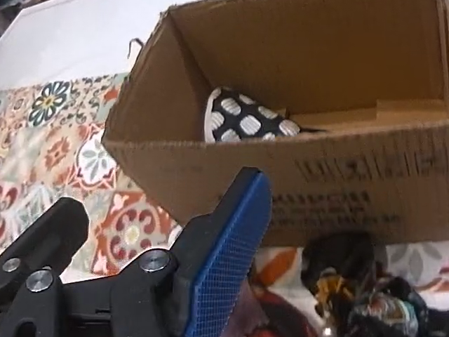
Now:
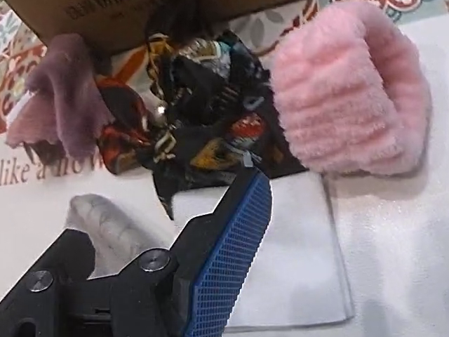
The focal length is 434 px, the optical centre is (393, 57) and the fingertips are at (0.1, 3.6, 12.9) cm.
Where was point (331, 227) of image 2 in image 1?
out of view
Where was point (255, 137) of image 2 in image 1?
out of view
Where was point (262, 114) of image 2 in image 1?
out of view
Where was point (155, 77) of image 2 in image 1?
[324, 303]
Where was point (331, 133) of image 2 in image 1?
out of view
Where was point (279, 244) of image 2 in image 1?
out of view
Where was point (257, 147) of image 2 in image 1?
out of view
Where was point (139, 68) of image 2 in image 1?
[290, 271]
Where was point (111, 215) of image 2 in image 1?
out of view
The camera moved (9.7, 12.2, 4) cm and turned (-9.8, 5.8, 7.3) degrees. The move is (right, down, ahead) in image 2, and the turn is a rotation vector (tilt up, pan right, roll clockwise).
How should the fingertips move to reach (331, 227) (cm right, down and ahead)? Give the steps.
Same point in image 1: out of view, so can't triangulate
Depth by eye ≈ 20.4 cm
Right of the camera ≈ -3.1 cm
Down from the camera ≈ 8.5 cm
From the fingertips = (right, down, depth) - fingertips = (-3.1, 8.5, 20.4) - (0.1, 3.6, 12.9) = (-3.2, 4.9, 7.5) cm
Between the fingers? no
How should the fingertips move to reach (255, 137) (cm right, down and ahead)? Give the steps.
Same point in image 1: out of view, so can't triangulate
Depth by eye ≈ 21.6 cm
Right of the camera ≈ -7.2 cm
Down from the camera ≈ 4.1 cm
From the fingertips = (right, down, depth) - fingertips = (-7.2, 4.1, 21.6) - (0.1, 3.6, 12.9) = (-7.3, 0.5, 8.7) cm
Between the fingers? no
